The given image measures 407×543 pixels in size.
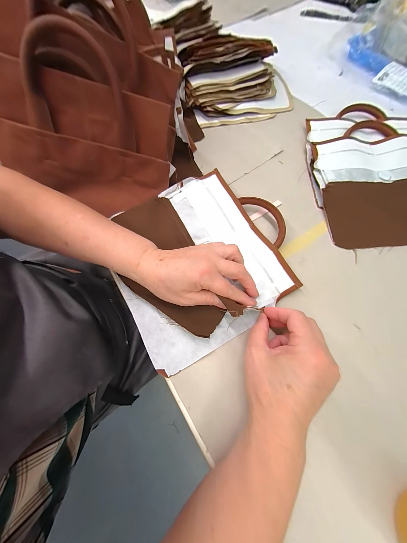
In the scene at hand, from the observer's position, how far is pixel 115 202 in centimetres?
30.0

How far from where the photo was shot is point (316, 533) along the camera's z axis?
16.7 cm

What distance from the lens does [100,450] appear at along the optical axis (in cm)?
70.4

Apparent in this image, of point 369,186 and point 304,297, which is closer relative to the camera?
point 304,297

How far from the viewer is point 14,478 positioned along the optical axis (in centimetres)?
12.6

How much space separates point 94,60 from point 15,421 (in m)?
0.377

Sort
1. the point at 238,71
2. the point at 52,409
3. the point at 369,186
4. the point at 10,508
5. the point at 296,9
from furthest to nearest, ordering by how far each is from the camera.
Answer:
the point at 296,9 > the point at 238,71 > the point at 369,186 > the point at 52,409 > the point at 10,508

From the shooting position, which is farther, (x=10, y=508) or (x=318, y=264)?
(x=318, y=264)

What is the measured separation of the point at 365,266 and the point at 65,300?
0.431 meters

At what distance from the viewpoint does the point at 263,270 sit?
250 mm

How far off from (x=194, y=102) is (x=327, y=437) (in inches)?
23.54

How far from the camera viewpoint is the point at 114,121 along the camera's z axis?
0.250 metres

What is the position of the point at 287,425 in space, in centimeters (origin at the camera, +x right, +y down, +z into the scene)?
(7.0, 12.8, 14.7)

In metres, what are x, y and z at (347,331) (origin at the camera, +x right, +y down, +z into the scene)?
(0.188, 0.078, 0.230)

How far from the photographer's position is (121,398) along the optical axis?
0.345m

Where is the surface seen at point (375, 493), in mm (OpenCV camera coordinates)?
(171, 220, 175)

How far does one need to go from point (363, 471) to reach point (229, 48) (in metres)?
0.707

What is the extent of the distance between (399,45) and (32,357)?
90.9 cm

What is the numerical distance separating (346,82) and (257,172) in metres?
0.398

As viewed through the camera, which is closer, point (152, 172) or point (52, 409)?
point (52, 409)

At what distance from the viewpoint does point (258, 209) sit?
0.302 metres

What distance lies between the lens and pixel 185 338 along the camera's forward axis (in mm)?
228

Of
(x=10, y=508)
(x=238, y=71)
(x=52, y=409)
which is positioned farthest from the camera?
(x=238, y=71)
